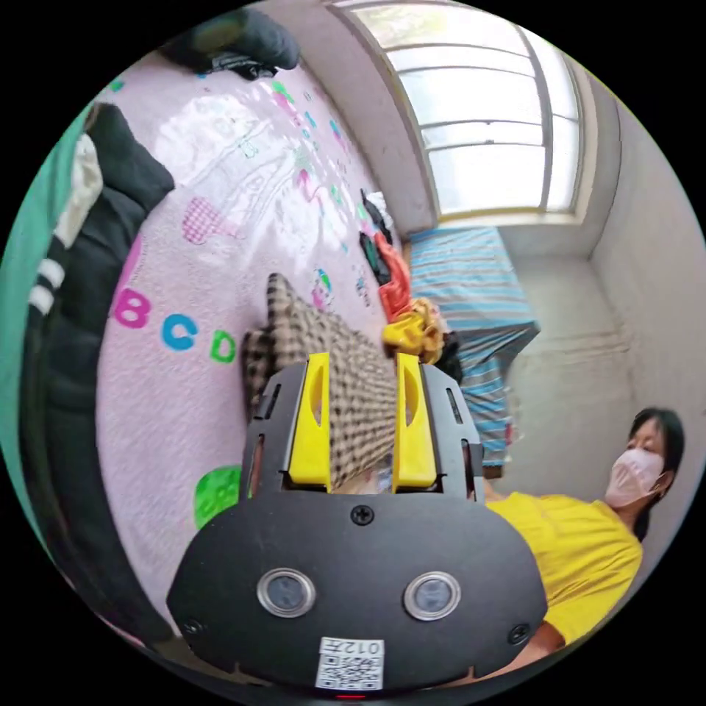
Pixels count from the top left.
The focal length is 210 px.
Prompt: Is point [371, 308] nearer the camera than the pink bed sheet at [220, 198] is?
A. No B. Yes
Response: A. No

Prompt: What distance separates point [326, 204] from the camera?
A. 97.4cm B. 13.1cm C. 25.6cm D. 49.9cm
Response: D. 49.9cm

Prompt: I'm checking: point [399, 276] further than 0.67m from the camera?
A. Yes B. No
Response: A. Yes

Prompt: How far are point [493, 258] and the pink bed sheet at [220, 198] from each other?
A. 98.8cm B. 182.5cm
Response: B. 182.5cm

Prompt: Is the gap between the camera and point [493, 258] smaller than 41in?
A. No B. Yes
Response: A. No

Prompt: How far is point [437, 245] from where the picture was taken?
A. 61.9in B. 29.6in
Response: A. 61.9in

